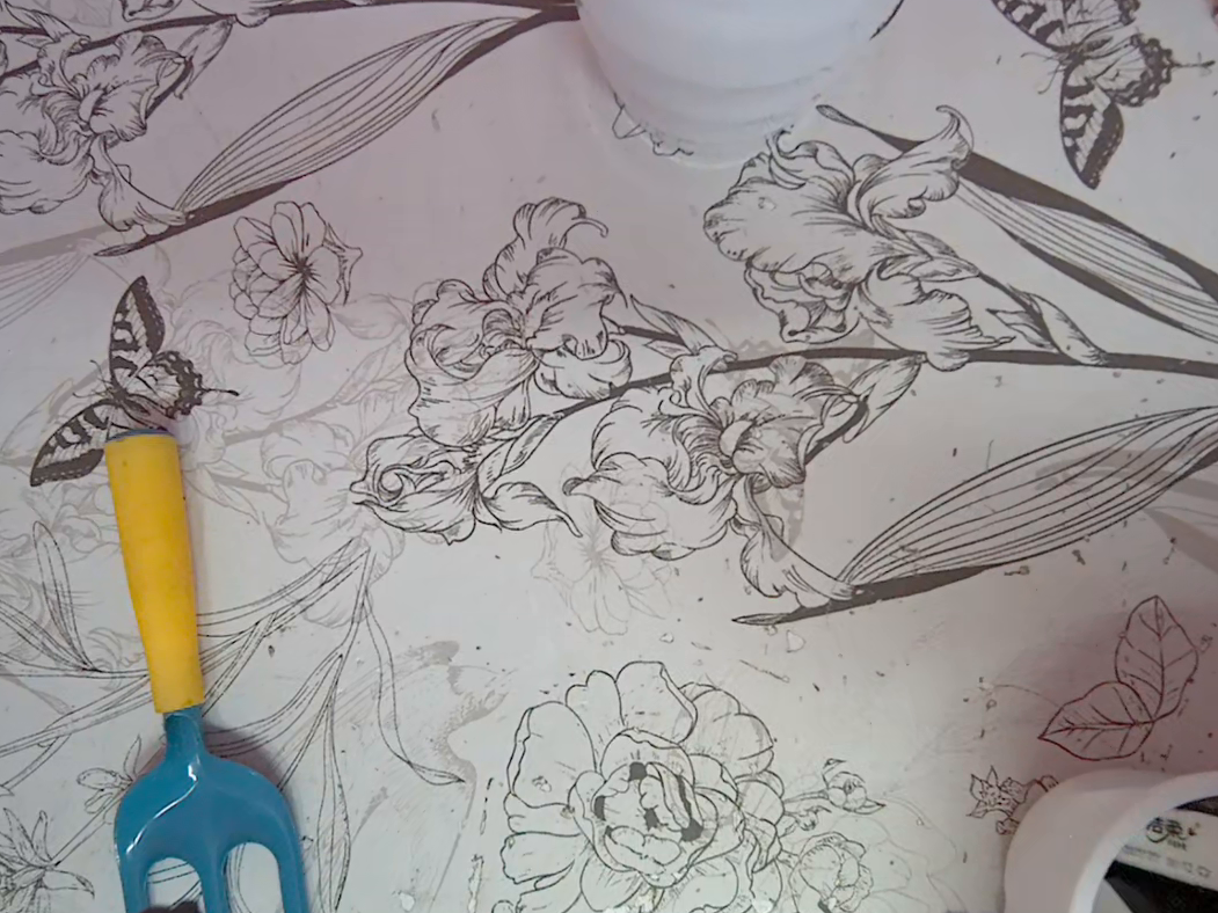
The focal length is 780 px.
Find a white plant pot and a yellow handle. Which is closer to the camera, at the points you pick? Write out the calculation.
White plant pot: at (715, 49), depth ≈ 23.1 cm
Yellow handle: at (143, 454), depth ≈ 30.1 cm
Depths: 23.1 < 30.1
Answer: white plant pot
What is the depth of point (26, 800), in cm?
31.4
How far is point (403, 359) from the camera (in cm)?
32.0
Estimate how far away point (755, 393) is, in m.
0.309
